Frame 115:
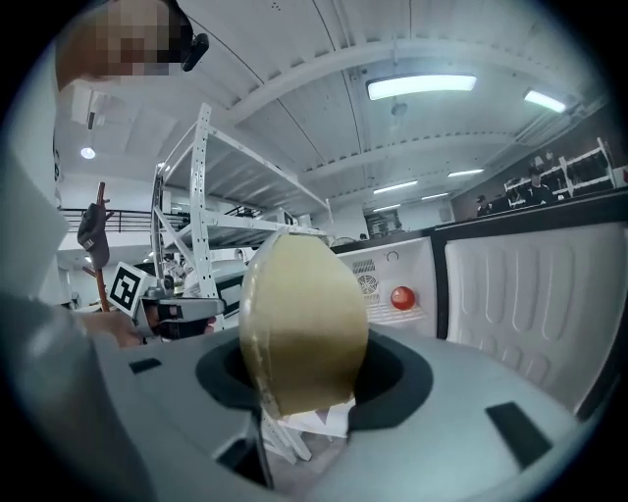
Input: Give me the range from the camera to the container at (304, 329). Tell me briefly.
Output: 7.5 centimeters, roughly.
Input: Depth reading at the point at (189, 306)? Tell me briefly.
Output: Looks like 17.3 centimeters.
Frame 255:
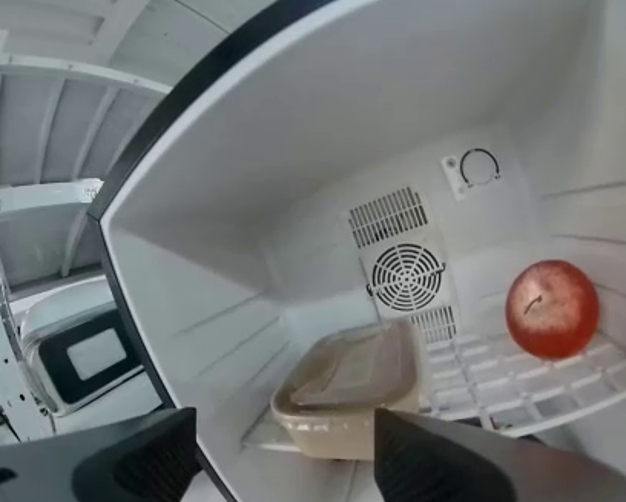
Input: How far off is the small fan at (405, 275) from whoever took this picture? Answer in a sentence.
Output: Its depth is about 26.7 centimeters.
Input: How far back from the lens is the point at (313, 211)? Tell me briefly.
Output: About 30.5 centimeters.
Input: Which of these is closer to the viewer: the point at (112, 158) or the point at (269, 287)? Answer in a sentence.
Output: I'd say the point at (269, 287).
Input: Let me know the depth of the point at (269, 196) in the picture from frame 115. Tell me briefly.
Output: About 139.6 centimeters from the camera.
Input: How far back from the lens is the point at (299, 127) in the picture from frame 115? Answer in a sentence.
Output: I'd say 164.9 centimeters.
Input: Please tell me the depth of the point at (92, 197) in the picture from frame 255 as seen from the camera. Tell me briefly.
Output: Looks like 34.9 centimeters.
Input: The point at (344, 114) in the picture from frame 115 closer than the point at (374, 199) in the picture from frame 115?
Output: Yes
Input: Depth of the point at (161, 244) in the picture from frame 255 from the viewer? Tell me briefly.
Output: Roughly 18.5 centimeters.
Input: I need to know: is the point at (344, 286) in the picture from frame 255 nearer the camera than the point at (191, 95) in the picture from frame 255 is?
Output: No
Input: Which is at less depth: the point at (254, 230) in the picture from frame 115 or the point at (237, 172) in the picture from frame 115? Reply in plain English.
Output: The point at (254, 230) in the picture from frame 115, it seems.
